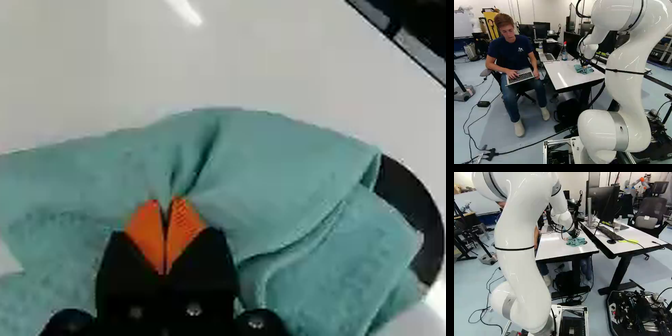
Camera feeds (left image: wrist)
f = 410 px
Depth to pixel (310,159), please. Use a full sentence.
Pixel (310,159) is at a depth of 203 mm.
Please report the distance between the lens and pixel (23,243). Use a full sentence.
From the viewpoint of this photo, pixel (23,243) is 190 mm away.
Report the depth difference of the dark disc at pixel (421,197) with respect to the green towel at pixel (264,176). Use a full sentence.
How much farther the dark disc at pixel (421,197) is than the green towel at pixel (264,176) from the camera: 37 mm.
Where along the depth axis is pixel (422,55), counting from the camera? Use a full sentence.
The distance from the camera to pixel (422,55) is 272 mm.
depth from camera for pixel (388,111)
Use a full sentence.
The estimated depth of pixel (388,111) from the camera is 248 mm.
